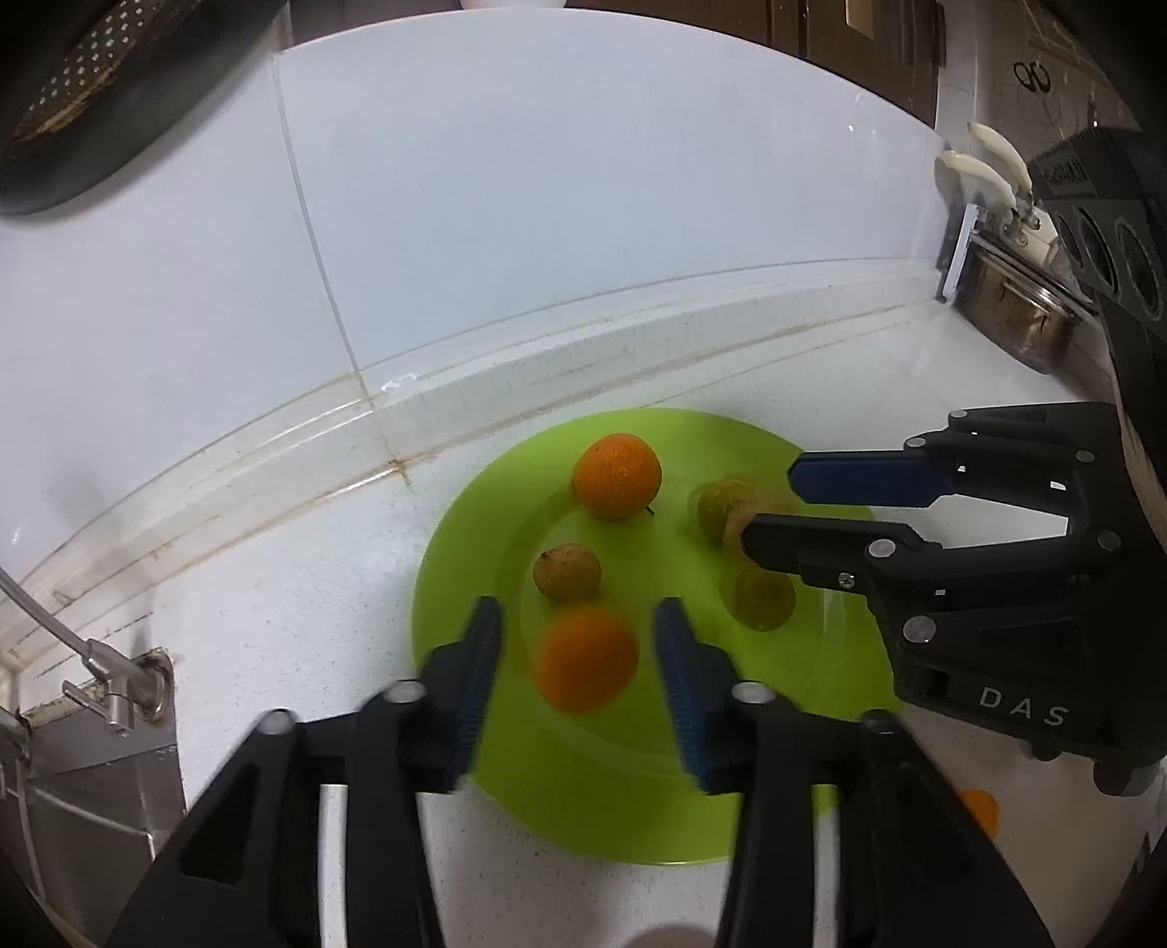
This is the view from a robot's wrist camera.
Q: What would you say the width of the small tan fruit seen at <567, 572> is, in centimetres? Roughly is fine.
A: 3 cm
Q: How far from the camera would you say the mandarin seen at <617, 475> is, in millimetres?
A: 195 mm
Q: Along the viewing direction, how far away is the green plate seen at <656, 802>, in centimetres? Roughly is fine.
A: 12 cm
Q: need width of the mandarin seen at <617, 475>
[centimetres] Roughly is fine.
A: 4 cm
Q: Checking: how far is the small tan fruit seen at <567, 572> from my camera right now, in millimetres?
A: 176 mm
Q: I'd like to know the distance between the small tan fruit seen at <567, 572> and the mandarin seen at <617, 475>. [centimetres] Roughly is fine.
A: 5 cm
